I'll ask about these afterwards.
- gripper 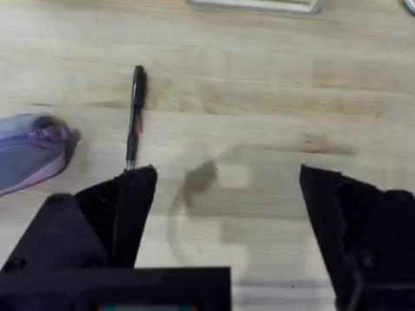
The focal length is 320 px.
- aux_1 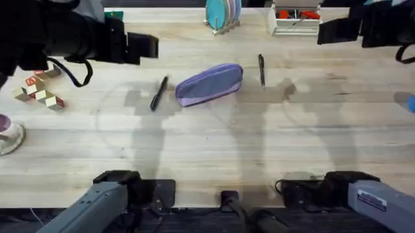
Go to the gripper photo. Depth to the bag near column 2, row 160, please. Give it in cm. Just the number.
35.4
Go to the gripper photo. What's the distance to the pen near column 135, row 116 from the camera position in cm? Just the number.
42.4
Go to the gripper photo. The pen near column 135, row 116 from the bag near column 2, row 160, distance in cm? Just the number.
15.4
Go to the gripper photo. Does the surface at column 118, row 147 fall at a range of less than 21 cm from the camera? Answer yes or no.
No.
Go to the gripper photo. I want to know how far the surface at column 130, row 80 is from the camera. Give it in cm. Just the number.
43.2
